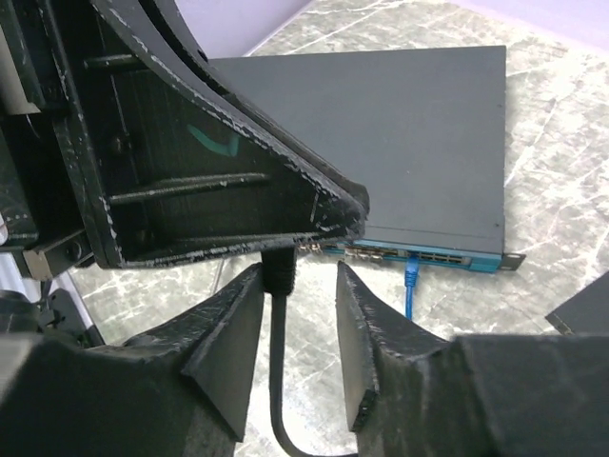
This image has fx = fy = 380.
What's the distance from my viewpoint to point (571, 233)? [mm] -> 387 mm
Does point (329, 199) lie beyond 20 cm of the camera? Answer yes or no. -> No
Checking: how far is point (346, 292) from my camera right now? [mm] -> 110 mm
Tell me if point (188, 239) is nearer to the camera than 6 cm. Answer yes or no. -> No
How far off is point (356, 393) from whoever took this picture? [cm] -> 7.4 cm
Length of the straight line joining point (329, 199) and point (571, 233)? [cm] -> 37.7 cm
